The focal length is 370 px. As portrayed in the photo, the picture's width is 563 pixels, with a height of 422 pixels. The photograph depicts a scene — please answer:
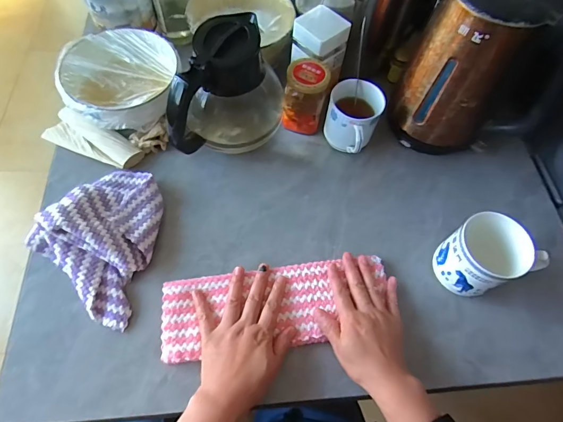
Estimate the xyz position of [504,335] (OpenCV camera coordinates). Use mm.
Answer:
(294, 165, 488)

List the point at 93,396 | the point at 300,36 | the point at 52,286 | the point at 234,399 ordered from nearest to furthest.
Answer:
the point at 234,399 → the point at 93,396 → the point at 52,286 → the point at 300,36

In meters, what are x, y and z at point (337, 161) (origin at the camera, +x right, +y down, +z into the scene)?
(0.089, -0.079, 0.597)

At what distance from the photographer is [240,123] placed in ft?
1.831

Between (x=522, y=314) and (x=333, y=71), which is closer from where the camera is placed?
(x=522, y=314)

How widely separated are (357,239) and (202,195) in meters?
0.241

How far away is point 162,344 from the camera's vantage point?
1.466 feet

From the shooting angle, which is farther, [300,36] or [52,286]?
[300,36]

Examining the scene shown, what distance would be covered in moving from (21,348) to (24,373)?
31 mm

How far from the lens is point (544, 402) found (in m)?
0.944

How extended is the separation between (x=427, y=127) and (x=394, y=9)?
198 millimetres

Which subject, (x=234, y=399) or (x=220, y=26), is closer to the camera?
(x=234, y=399)

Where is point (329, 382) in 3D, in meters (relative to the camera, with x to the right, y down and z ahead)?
(0.059, 0.212, 0.457)

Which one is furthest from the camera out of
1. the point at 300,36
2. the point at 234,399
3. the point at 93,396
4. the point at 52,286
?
the point at 300,36

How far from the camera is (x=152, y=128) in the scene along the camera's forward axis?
1.863 ft

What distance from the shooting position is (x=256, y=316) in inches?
18.01

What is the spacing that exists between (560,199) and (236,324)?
1.744 ft

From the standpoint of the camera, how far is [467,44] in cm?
45.1

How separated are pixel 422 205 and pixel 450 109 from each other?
5.74 inches

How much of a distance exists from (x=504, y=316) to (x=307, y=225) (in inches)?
11.44

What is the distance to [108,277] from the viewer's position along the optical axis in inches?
18.84

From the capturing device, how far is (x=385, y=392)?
40.0cm

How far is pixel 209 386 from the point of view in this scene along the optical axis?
15.75 inches
